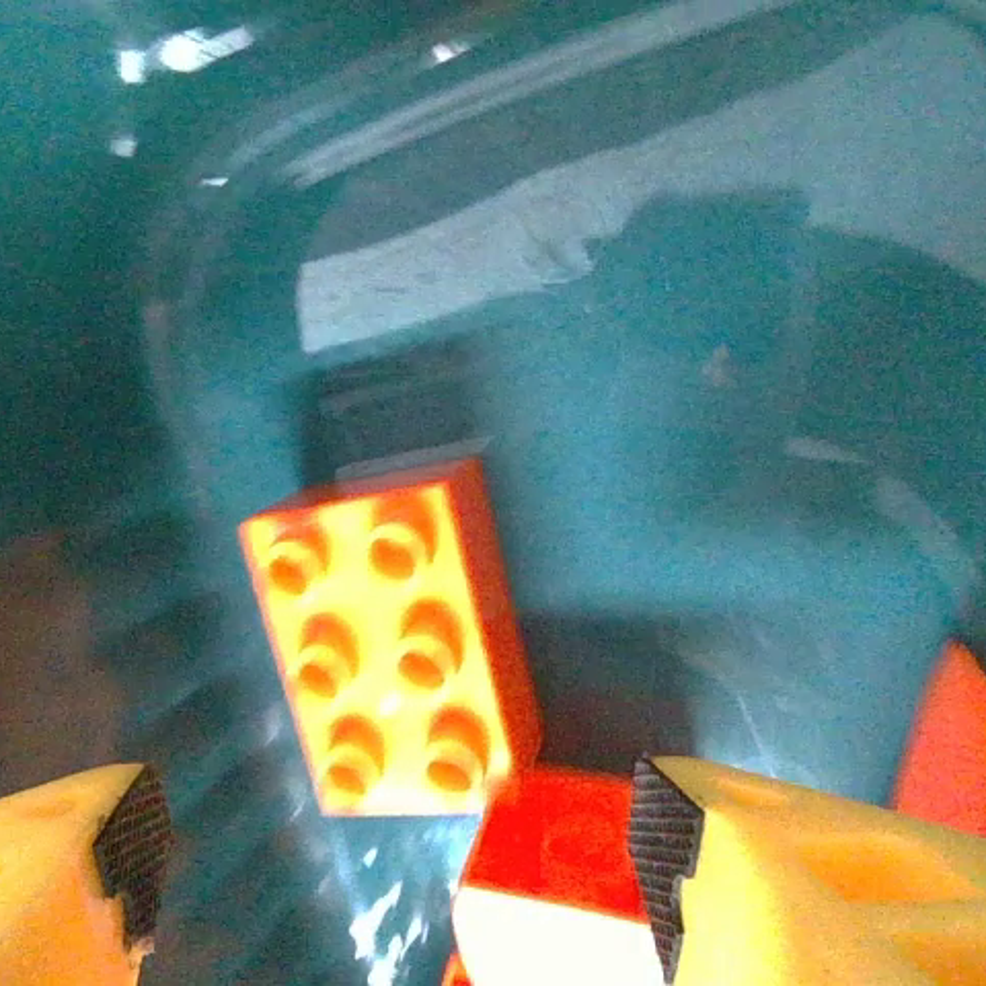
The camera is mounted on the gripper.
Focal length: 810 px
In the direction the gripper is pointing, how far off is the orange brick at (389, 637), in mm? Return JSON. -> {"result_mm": 23}
